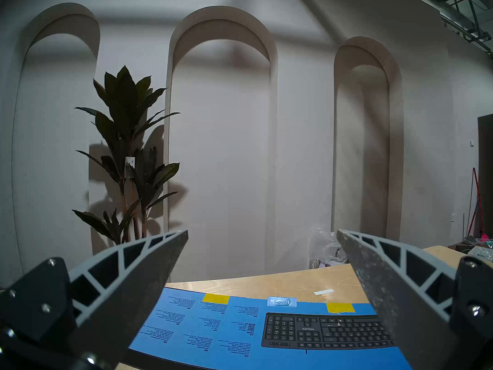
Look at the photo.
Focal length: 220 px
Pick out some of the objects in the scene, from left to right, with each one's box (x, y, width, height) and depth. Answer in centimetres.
green potted plant: [73, 66, 106, 178]; 111.4 cm
clear plastic bag: [309, 228, 39, 40]; 155.1 cm

